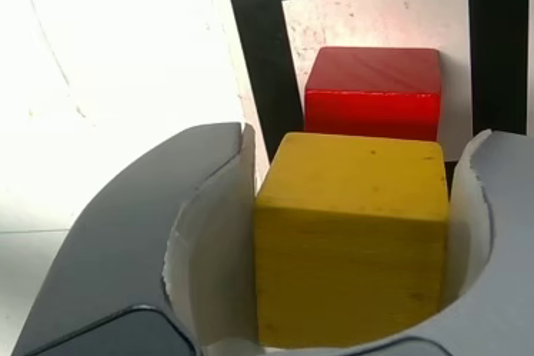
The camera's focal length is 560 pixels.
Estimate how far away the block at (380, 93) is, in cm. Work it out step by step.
Real span: about 3.9 cm
Edge pixels: (306, 91), (440, 95)
Span in pixels = sqrt((440 - 306)^2 + (95 - 91)^2) = 134 px
Depth = focal length * real span / span in pixels = 560 * 3.9 / 134 = 16.3 cm
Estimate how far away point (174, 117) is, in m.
0.230
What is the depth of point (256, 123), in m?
0.223
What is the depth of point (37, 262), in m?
0.295
